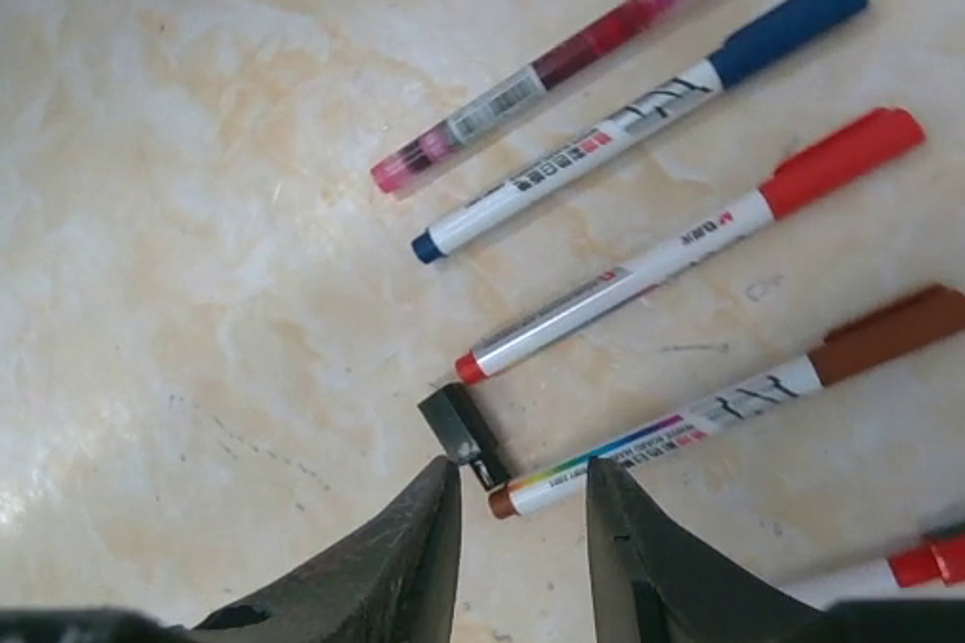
The real width of the red pen cap at (882,134) is roughly 1.4 cm.
The overall length of the red pen cap at (882,134) works out to 4.0 cm.
Along the camera's viewing axis, the red pen cap at (882,134) is 19.0 cm out.
